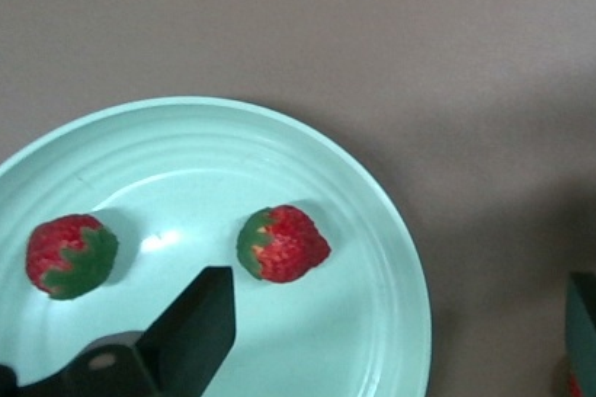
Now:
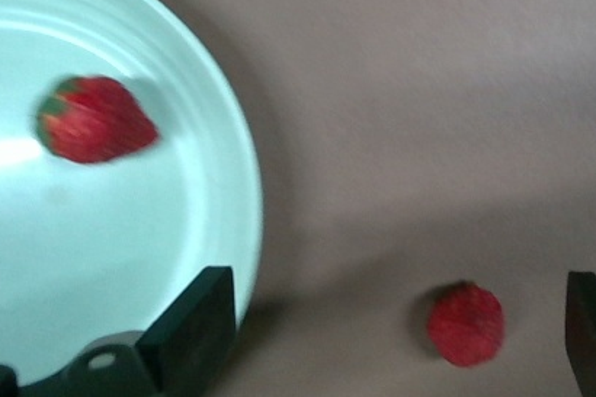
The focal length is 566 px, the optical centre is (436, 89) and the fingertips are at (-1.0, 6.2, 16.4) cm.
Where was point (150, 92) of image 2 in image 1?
[316, 211]
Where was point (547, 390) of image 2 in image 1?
out of view
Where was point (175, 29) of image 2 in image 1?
[339, 157]
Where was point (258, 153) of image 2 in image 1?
[420, 258]
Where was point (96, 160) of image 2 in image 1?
[293, 278]
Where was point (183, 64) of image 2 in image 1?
[345, 185]
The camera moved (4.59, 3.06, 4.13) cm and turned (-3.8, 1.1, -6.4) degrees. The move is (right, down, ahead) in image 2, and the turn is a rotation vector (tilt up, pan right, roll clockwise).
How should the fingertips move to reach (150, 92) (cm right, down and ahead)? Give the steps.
In image 1: (316, 211)
Lens distortion: small
Corrected for the turn = (316, 211) rotated by (3.8, -1.1, 6.4) degrees = (295, 158)
Parallax in x = 295 - 150 = 145 px
Pixels from centre = 295 - 436 = -141 px
Depth = (focal length * move right - pixels from centre * move ahead) / parallax = (566 * 4.59 - (-141) * 4.13) / 145 = (2597.94 - (-582.33)) / 145 = 3180.27 / 145 = 21.9 cm
Right of the camera = (x - centre x) * depth / focal length = (150 - 436) * 21.9 / 566 = -11.1 cm
Down from the camera = (y - centre y) * depth / focal length = (92 - 89) * 21.9 / 566 = 0.1 cm
Offset = (right, down, depth) - fingertips = (-11.1, 0.1, 21.9) - (-1.0, 6.2, 16.4) = (-10.1, -6.1, 5.5) cm
Between the fingers? no
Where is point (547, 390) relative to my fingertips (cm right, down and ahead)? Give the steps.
In image 1: out of view, so can't triangulate
Depth ~ 24.6 cm
Right of the camera = (x - centre x) * depth / focal length = (547 - 436) * 24.6 / 566 = 4.8 cm
Down from the camera = (y - centre y) * depth / focal length = (390 - 89) * 24.6 / 566 = 13.1 cm
Offset = (right, down, depth) - fingertips = (4.8, 13.1, 24.6) - (-1.0, 6.2, 16.4) = (5.8, 6.9, 8.2) cm
Between the fingers? no
